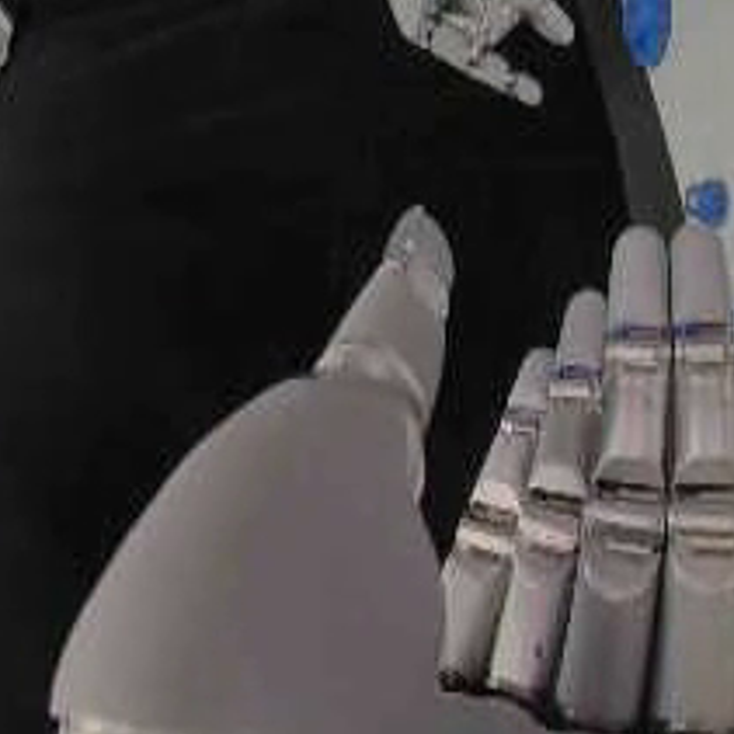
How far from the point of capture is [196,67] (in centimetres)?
127.5

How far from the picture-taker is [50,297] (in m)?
1.176

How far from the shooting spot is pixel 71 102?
1267mm

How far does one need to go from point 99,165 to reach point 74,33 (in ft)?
1.605

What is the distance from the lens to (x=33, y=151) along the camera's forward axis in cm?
124.7

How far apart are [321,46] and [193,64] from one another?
388mm

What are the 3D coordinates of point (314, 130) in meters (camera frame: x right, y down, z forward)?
(-0.143, -0.512, 1.224)

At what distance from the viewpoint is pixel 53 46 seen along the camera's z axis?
129.7cm

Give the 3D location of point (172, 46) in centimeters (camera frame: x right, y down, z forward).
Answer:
(-60.3, -80.1, 128.6)

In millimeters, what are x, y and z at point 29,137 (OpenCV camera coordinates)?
(-1092, -615, 1254)

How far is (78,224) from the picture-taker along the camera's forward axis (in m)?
1.212

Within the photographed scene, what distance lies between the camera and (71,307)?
3.846 feet

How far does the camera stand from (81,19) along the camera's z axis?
4.290 feet

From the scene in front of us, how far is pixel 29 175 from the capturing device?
4.053 ft
